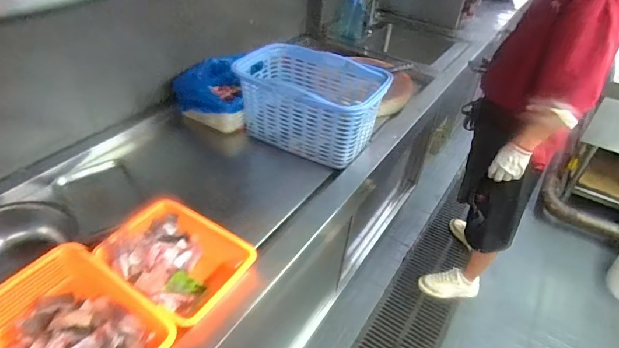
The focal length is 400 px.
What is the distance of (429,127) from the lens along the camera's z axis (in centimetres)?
189.1

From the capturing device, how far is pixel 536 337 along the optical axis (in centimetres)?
170.8

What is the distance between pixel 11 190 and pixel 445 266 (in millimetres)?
1707

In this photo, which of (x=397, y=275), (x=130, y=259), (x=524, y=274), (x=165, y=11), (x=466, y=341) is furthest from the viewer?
(x=524, y=274)

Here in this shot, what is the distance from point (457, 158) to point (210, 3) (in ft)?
5.68

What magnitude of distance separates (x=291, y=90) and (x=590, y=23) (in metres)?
0.80

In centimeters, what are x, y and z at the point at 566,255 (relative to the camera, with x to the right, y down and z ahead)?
(133.4, 42.5, 204.7)

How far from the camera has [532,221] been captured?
2.25m

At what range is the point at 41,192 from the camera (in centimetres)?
109.8

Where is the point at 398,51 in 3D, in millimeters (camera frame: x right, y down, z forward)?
(514, -712, 2292)

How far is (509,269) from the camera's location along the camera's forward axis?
2132 millimetres

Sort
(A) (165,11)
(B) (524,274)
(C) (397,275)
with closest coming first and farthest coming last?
(A) (165,11) < (C) (397,275) < (B) (524,274)

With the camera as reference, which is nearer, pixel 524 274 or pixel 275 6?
pixel 275 6

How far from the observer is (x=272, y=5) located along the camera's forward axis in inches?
69.78

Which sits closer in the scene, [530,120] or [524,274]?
[530,120]

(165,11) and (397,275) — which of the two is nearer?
(165,11)

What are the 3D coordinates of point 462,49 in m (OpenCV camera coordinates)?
(0.809, -0.657, 2.085)

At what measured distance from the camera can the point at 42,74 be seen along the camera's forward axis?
102.5 centimetres

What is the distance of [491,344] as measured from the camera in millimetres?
1648

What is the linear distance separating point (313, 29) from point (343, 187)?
1161 millimetres

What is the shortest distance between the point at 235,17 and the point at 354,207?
2.924ft

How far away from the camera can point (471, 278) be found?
1736 millimetres

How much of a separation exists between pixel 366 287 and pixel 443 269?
0.37 m
